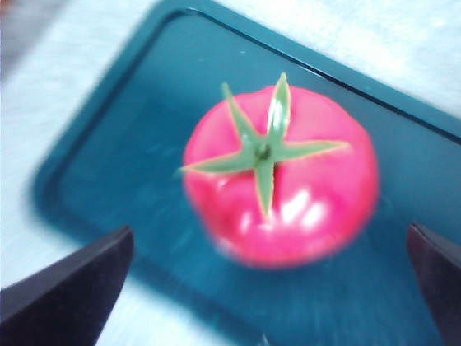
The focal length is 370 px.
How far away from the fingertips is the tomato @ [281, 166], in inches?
The distance separating the tomato @ [281, 166] from the fingertips is 1.0 in.
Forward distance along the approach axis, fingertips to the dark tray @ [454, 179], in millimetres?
The gripper's remaining advance to be level with the dark tray @ [454, 179] is 72 mm.
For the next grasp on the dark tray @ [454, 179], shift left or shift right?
In the photo, the dark tray @ [454, 179] is found to the right of the gripper.
